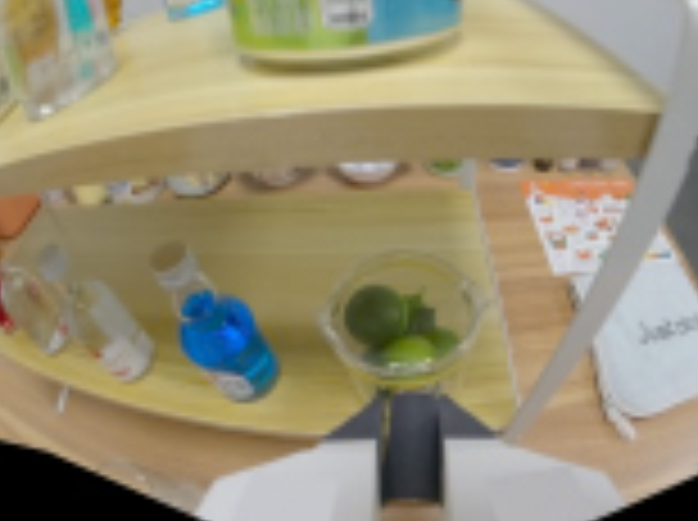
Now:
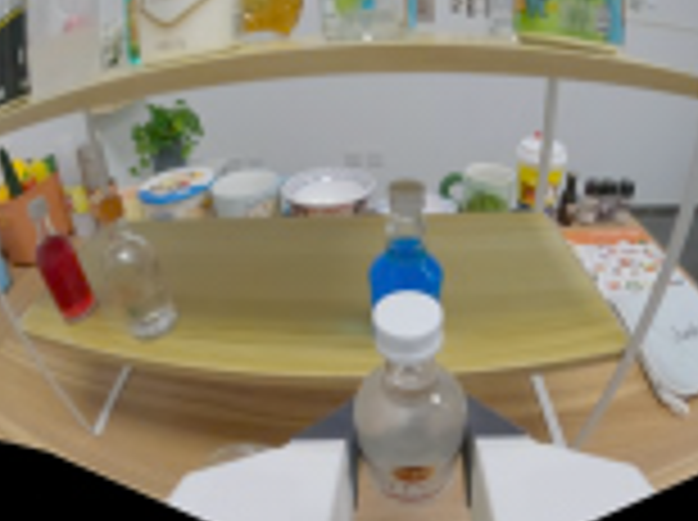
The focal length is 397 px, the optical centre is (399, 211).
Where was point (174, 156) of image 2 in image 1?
hidden
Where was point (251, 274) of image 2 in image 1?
[134, 277]
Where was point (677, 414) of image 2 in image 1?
[623, 437]
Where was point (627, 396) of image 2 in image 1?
[565, 406]
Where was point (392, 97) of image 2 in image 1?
hidden
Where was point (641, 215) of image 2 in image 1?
hidden
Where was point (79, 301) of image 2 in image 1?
[7, 313]
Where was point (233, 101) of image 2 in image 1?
hidden
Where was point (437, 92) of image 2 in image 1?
hidden
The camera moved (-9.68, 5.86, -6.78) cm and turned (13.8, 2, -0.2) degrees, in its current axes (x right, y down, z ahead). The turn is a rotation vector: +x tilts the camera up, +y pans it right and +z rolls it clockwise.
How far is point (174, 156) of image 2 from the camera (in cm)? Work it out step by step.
In image 1: hidden, so can't triangulate
Depth by eye ≈ 127.6 cm
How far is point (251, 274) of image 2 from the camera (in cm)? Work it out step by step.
In image 1: (134, 277)
Lens distortion: too large to triangulate
Depth by eye ≈ 29.4 cm
